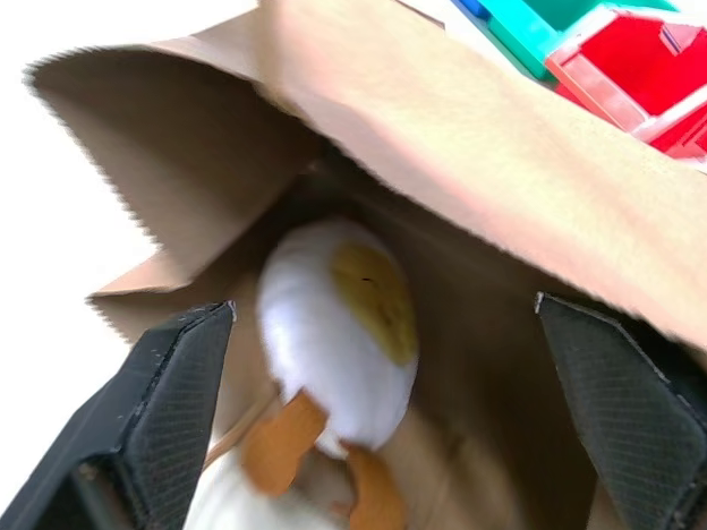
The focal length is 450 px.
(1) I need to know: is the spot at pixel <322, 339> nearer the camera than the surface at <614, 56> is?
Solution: yes
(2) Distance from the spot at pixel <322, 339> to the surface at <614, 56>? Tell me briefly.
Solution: Around 37.8 cm, point to point.
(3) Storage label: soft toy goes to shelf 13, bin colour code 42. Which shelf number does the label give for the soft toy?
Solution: Shelf 13
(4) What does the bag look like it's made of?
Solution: It looks like it's made of brown paper.
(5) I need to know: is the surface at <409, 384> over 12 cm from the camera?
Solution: yes
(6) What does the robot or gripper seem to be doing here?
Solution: It seems to be reaching into a paper bag to pick up or put down a soft toy.
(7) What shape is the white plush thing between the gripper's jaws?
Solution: A rounded oval
